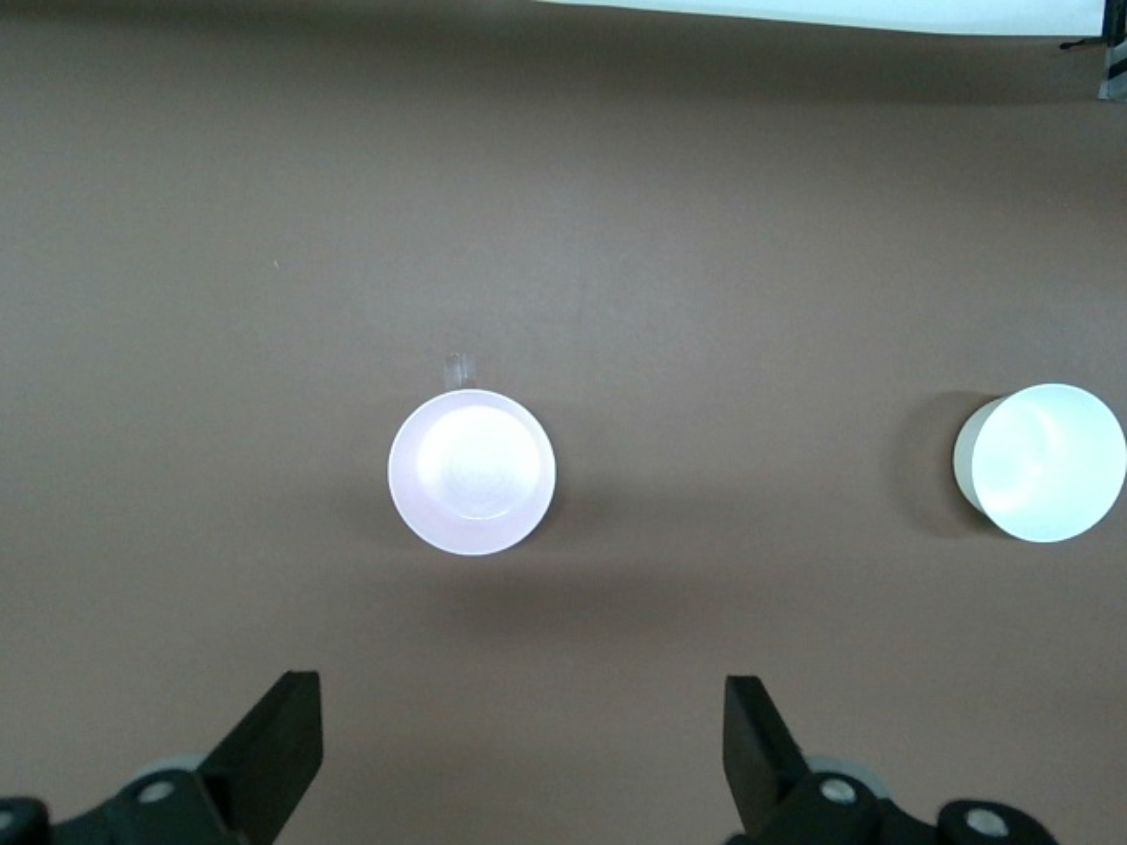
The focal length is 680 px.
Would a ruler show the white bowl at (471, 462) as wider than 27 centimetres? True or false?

False.

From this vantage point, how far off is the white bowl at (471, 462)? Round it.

Around 53 centimetres.

